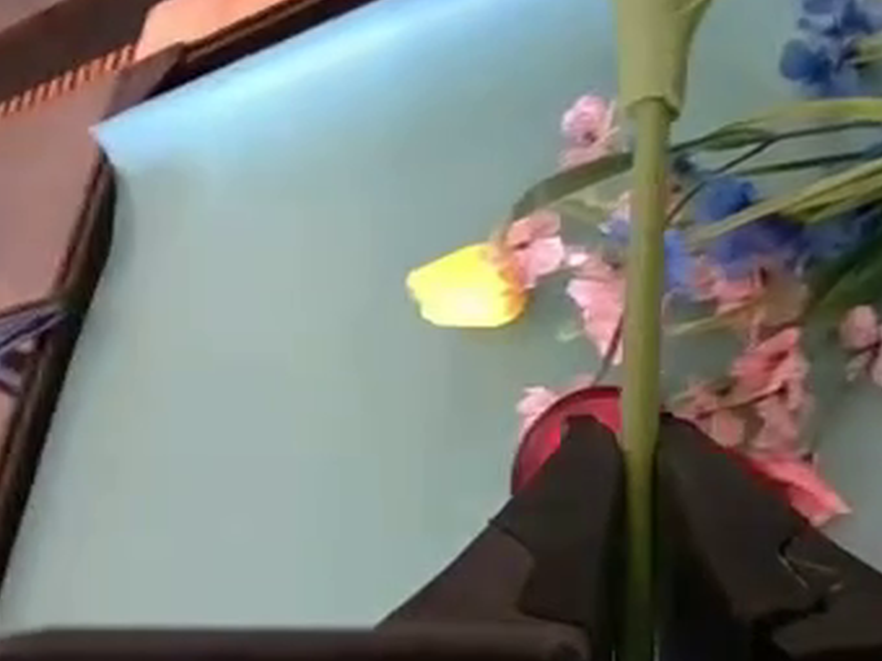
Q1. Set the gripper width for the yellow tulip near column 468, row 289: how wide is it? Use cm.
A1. 3.2

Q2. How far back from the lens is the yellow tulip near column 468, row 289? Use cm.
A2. 34.2

